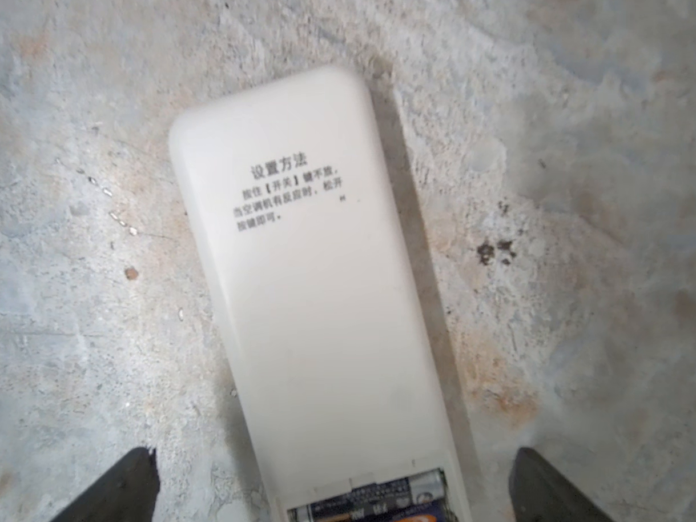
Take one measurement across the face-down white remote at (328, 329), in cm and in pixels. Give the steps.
Real size ≈ 5.2 cm
Opposite edges: (227, 357), (420, 305)
Size in the image = √((420 - 227)² + (357 - 305)²) = 200 px
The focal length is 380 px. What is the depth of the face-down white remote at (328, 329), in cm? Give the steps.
Depth = focal length · real size / size in the image = 380 · 5.2 / 200 = 9.9 cm
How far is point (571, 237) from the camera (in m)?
0.12
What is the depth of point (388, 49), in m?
0.11
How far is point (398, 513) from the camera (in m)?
0.11
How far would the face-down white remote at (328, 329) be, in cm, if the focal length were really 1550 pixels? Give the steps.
Depth = focal length · real size / size in the image = 1550 · 5.2 / 200 = 40.3 cm
